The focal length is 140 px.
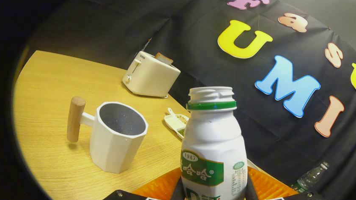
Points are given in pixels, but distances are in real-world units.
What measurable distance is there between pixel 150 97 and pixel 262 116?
56.6 centimetres

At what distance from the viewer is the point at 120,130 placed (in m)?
0.206

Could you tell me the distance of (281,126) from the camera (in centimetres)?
55.9

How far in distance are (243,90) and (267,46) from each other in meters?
0.348

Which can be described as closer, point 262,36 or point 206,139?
point 206,139

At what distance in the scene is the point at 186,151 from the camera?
9.3 centimetres

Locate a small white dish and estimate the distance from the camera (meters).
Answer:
[176, 121], 0.477 meters

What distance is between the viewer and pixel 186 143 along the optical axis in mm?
95

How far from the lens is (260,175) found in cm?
9.2

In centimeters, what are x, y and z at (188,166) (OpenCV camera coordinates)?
(0.5, 5.6, 9.2)

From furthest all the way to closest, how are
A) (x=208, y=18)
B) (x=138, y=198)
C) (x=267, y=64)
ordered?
(x=208, y=18) > (x=267, y=64) > (x=138, y=198)

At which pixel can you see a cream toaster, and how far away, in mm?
(150, 74), 496 mm

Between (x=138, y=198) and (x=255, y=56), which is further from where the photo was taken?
(x=255, y=56)

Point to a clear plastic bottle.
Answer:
[311, 177]

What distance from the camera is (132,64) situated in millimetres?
489

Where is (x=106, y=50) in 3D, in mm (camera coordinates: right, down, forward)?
(-483, -361, 755)

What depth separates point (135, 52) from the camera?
3.097 ft

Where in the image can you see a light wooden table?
[49,95]

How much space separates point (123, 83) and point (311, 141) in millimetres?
1023

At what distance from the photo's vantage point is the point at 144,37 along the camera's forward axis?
897 millimetres

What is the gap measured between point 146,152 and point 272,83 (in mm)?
687
